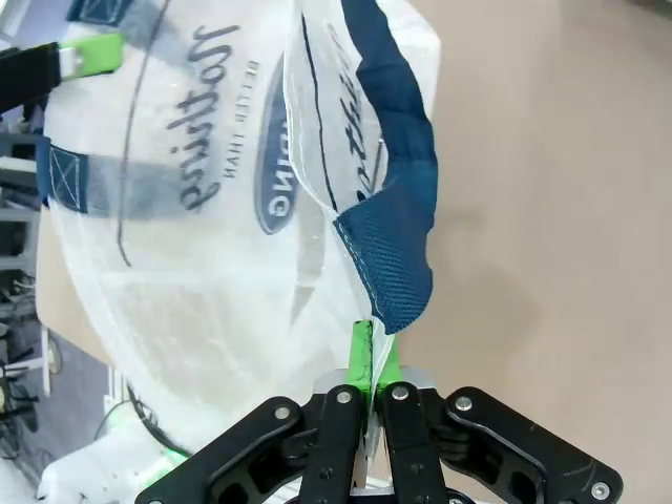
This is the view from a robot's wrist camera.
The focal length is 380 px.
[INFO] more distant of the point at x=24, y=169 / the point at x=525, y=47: point at x=24, y=169
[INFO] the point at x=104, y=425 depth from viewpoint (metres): 0.685
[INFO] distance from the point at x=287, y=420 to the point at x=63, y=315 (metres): 0.622
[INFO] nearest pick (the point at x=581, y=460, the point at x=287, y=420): point at x=581, y=460
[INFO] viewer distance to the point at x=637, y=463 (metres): 0.280
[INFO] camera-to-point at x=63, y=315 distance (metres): 0.524
